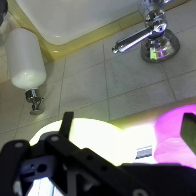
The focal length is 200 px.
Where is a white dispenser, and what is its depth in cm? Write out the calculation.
Location: (25, 56)
Edges: (11, 75), (44, 68)
Size in the image = √((44 - 11)² + (75 - 68)²) = 34 px
Real size ≈ 7.3 cm
Depth = focal length · real size / size in the image = 200 · 7.3 / 34 = 42.9 cm
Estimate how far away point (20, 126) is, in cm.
43.7
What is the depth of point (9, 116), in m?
0.48
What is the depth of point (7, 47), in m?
0.45
